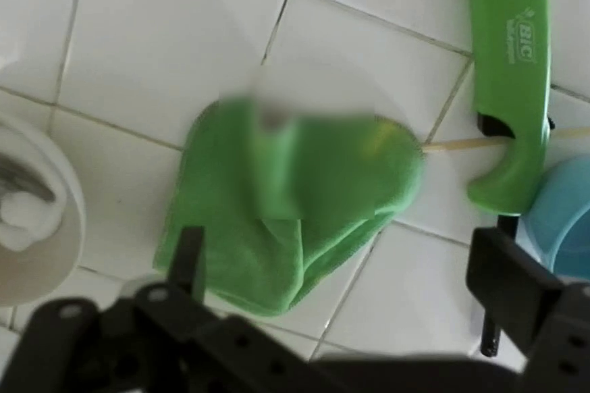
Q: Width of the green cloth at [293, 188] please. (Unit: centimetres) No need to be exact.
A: 13 centimetres
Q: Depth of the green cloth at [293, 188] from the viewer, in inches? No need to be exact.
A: 12 inches
